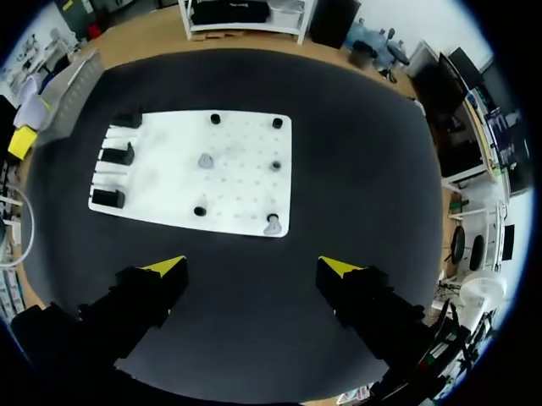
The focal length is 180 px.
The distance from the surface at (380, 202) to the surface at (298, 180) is 133 mm.
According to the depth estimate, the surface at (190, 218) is 195 mm from the camera.
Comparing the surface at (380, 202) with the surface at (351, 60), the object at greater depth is the surface at (351, 60).
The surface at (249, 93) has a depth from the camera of 237 mm.
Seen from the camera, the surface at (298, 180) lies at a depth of 216 mm.
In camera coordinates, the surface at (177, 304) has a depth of 179 mm.
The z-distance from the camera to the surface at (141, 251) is 186 mm.
